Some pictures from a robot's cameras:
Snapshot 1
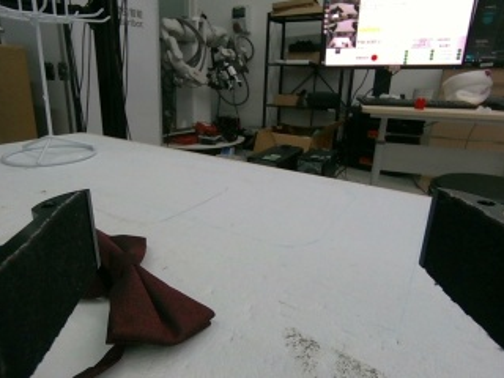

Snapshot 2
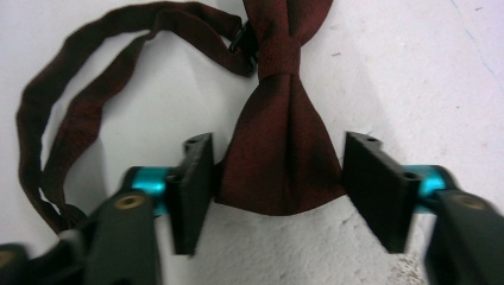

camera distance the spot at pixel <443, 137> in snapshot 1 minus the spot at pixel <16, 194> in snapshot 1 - 185.5 cm
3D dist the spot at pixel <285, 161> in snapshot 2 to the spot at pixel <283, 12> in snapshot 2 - 6.1 cm
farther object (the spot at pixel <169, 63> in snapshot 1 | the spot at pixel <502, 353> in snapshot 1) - the spot at pixel <169, 63> in snapshot 1
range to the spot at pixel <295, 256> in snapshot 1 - 26.4 cm
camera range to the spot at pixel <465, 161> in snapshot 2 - 12.5 cm
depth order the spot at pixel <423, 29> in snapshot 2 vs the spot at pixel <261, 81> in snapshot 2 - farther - the spot at pixel <423, 29> in snapshot 2
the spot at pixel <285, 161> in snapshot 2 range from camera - 8.8 cm
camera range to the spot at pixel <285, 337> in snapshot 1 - 18.3 cm
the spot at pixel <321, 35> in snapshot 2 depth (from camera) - 13.0 cm
